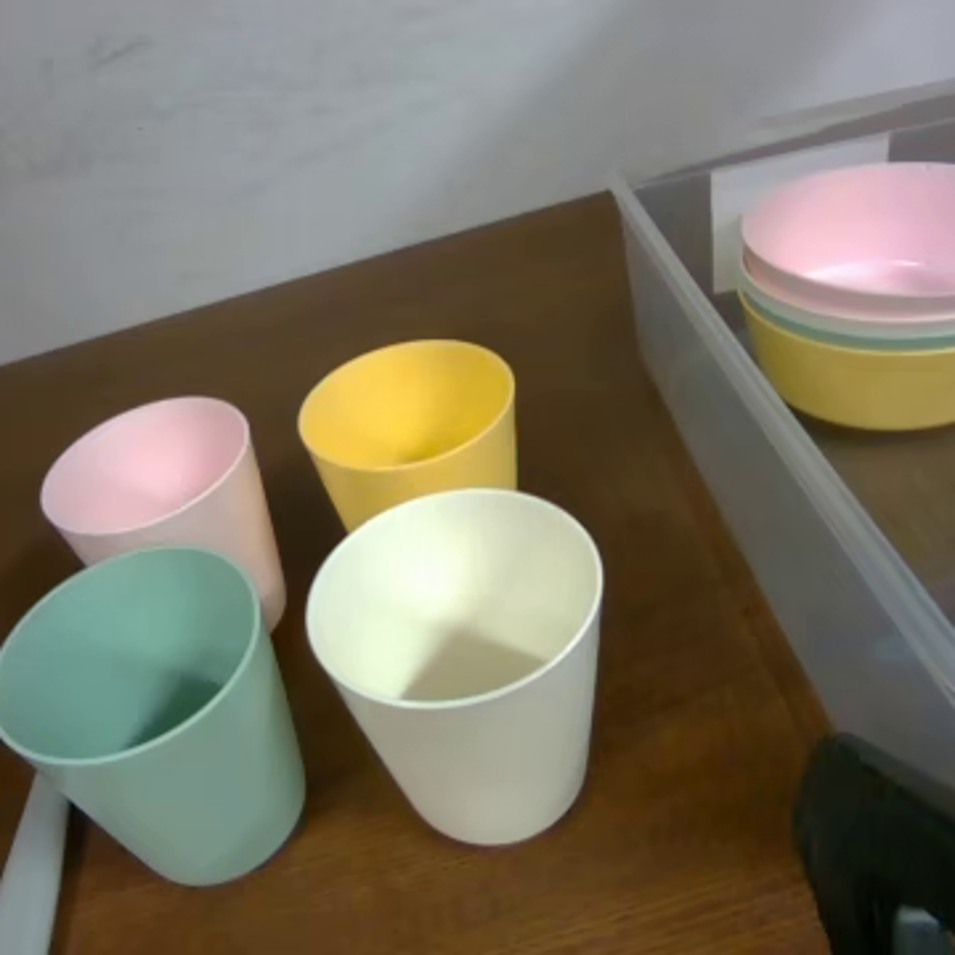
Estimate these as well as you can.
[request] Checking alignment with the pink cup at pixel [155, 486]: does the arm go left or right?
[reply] left
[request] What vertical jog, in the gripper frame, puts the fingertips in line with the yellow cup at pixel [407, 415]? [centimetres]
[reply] down: 5
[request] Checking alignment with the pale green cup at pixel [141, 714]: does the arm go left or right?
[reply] left
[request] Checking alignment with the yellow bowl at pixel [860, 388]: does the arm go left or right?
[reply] right
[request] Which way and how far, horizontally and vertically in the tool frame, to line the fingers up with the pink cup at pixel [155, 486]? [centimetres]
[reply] left: 10, then down: 8
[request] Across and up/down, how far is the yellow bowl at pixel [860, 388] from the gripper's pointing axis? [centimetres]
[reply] right: 18, then down: 4
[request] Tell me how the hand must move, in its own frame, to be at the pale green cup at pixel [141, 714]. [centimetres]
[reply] left: 9, then down: 13, then forward: 15
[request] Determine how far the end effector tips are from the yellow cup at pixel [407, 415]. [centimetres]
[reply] 25
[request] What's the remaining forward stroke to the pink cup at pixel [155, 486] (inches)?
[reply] 9
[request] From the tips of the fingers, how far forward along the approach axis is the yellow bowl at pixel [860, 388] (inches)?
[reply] 9
